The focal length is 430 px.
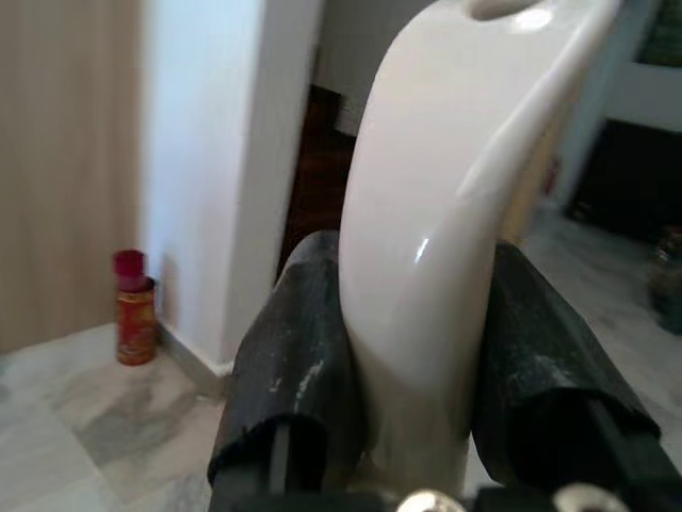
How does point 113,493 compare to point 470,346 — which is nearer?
point 470,346

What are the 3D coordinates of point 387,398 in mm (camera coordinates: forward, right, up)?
(61, 6, -21)

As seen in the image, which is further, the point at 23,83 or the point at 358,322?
the point at 23,83

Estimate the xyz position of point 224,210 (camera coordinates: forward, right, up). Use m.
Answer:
(0.932, -0.254, 0.085)

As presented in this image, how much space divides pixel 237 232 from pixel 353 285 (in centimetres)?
89.8

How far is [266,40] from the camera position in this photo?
2.668 ft

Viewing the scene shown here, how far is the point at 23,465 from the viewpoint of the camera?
850mm

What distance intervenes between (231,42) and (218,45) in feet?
0.119

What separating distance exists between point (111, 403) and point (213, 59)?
2.664 feet

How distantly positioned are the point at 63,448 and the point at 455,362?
3.594 feet

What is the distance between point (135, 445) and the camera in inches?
36.55

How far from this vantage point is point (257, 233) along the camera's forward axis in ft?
3.176

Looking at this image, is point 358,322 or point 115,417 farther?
point 115,417

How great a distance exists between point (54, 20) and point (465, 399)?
3.662 feet

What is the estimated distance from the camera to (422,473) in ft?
0.222

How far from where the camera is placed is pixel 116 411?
3.266 ft

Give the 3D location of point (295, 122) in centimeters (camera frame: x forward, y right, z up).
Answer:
(92.4, -9.9, 27.3)

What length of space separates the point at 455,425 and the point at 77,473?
3.427ft

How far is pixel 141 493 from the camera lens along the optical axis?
0.842 metres

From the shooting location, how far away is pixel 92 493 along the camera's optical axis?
829 millimetres

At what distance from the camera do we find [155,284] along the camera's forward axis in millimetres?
1099
